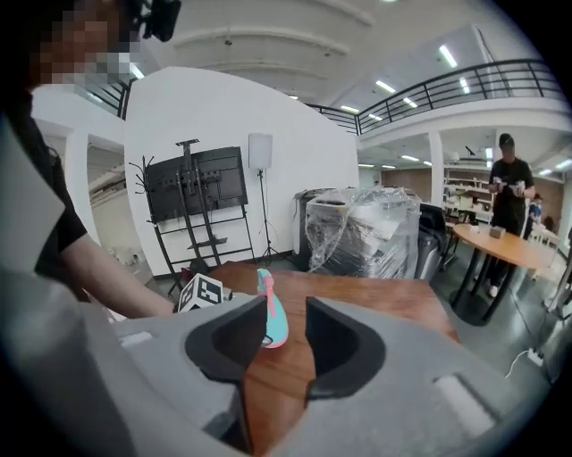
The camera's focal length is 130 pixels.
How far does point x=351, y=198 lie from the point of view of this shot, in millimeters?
594
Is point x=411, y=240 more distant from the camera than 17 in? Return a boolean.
True
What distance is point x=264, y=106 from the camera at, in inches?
54
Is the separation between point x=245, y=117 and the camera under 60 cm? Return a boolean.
False
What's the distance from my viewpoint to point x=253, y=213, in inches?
63
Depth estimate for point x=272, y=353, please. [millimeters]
253
